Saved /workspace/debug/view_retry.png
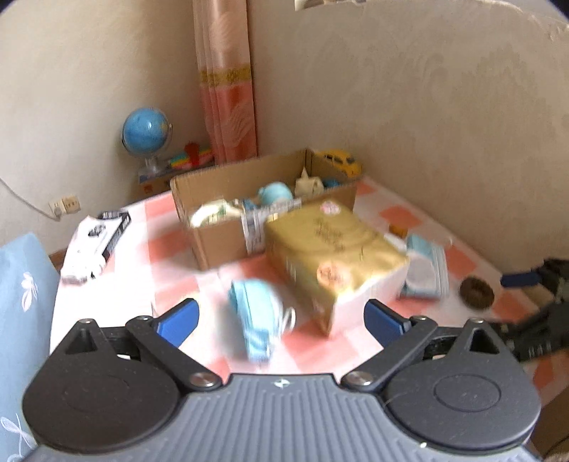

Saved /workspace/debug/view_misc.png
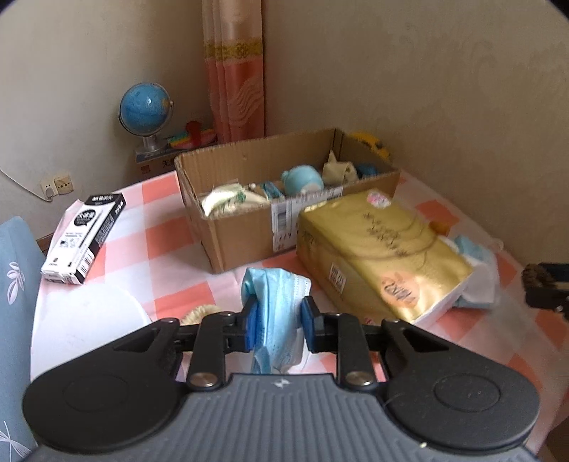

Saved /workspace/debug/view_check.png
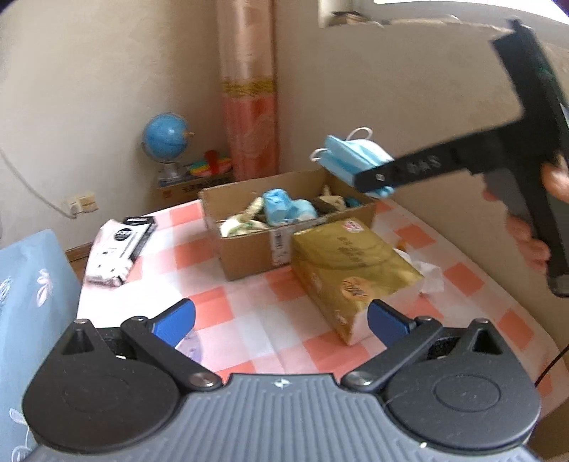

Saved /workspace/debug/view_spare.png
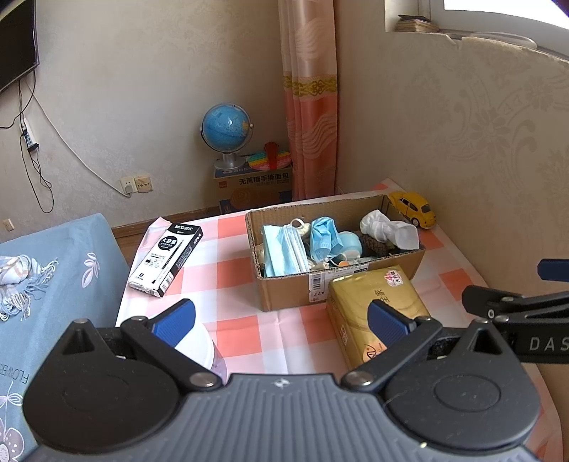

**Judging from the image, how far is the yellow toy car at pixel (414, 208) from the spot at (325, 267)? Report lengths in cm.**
Straight line: 23.9 cm.

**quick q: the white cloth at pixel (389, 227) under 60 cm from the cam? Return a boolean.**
True

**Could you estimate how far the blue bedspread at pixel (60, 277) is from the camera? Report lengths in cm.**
I'd say 51.9 cm.

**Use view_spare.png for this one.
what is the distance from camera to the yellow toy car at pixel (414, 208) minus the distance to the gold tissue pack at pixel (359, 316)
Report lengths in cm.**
Around 19.4 cm, I think.

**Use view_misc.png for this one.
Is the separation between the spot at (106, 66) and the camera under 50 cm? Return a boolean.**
False

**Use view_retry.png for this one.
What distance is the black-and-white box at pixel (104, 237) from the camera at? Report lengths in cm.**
About 34.3 cm.

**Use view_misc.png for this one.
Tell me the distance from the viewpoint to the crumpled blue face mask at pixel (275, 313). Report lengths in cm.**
Somewhere near 13.2 cm.

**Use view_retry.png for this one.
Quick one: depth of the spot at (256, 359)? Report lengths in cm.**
Looks like 21.2 cm.

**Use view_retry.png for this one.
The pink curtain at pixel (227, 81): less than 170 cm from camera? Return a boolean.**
True

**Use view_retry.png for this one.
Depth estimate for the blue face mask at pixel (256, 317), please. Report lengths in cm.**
I'd say 21.3 cm.

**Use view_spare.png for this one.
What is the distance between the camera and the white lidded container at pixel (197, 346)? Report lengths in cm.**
The depth is 23.3 cm.

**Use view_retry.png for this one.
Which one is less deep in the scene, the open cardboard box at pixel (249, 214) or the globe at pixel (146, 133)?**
The open cardboard box.

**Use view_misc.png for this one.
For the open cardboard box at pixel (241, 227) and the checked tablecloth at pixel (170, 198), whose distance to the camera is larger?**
The more distant is the checked tablecloth.

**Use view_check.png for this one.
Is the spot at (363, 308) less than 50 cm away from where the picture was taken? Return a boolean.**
True

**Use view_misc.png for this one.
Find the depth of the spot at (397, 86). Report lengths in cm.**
Roughly 36.7 cm from the viewpoint.

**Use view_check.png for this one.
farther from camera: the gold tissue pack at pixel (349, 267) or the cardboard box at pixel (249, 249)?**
I'd go with the cardboard box.

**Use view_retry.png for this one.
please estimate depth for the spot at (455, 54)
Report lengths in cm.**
Its depth is about 23.6 cm.

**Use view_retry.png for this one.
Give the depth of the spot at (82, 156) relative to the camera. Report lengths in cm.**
Roughly 92.9 cm from the viewpoint.

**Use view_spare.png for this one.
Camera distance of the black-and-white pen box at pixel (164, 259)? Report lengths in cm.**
40.4 cm.

